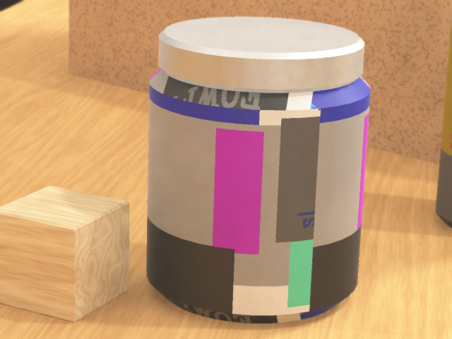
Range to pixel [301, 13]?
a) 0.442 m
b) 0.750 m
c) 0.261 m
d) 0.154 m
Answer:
b
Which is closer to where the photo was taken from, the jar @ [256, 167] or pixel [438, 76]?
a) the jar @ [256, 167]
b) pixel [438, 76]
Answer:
a
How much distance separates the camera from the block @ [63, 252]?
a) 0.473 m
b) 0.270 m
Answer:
a
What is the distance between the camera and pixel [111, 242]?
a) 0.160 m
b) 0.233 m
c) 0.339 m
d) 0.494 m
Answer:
d
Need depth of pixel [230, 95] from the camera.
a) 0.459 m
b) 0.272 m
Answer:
a
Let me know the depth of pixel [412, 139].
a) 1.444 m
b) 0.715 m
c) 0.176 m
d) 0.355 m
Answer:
b
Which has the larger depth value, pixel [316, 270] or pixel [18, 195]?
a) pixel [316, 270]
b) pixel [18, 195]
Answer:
b
